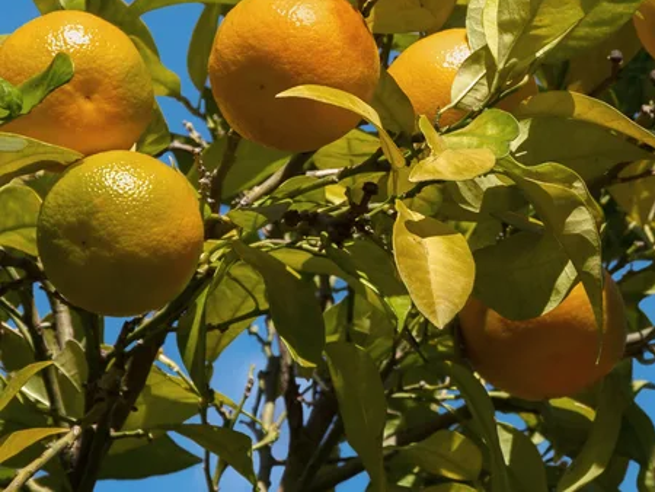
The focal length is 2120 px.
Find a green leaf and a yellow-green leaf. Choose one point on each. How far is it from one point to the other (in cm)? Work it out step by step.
Green leaf: at (620, 127), depth ≈ 85.2 cm
Yellow-green leaf: at (433, 265), depth ≈ 79.2 cm
Gap across the image ≈ 9.0 cm
Depth gap = 85.2 - 79.2 = 6.0 cm
Distance = √(gap across the image² + depth gap²) = √(9.0² + 6.0²) = 10.8 cm
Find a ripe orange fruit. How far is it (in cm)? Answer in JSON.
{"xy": [290, 60], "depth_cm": 84.8}
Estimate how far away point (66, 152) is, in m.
0.850
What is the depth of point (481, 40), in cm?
87.7
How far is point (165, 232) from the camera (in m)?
0.839
